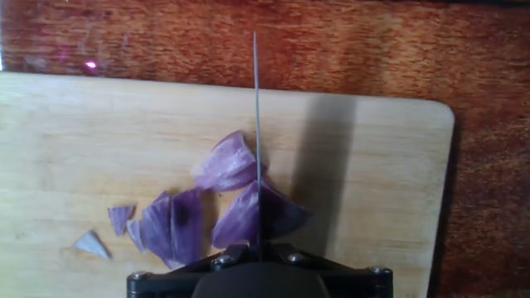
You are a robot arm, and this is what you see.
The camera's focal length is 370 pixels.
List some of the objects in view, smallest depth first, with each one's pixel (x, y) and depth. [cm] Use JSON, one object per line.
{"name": "purple onion piece", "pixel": [156, 222], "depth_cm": 24.8}
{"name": "purple onion piece", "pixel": [231, 165], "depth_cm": 24.8}
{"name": "purple onion piece", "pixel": [281, 217], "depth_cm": 24.9}
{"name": "purple onion piece", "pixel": [186, 212], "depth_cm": 24.9}
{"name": "wooden cutting board", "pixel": [371, 170], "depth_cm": 25.6}
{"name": "purple onion piece", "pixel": [134, 227], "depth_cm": 26.0}
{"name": "purple onion piece", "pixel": [118, 216], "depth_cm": 26.2}
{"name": "purple onion piece", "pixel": [89, 242], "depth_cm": 26.5}

